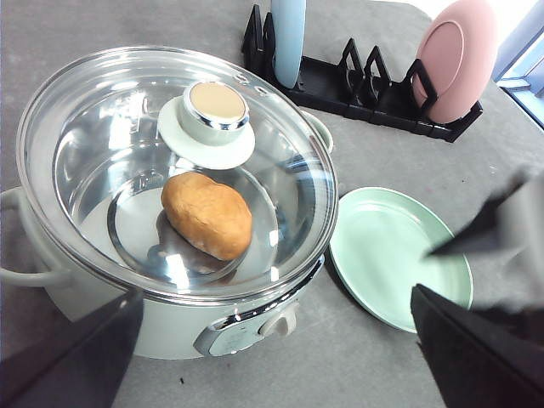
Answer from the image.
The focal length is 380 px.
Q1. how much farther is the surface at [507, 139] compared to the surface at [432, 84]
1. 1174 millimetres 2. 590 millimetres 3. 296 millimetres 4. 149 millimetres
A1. 4

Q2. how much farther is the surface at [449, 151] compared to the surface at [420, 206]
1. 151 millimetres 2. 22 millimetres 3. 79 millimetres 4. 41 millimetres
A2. 1

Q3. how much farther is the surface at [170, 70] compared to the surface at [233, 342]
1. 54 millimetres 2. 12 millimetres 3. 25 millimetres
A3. 1

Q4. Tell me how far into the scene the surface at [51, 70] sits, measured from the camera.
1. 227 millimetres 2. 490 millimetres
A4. 2

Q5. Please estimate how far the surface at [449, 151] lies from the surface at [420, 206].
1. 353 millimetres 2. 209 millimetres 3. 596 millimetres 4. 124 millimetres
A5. 2

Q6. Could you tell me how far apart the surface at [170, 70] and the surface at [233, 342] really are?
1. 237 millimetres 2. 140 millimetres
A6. 1

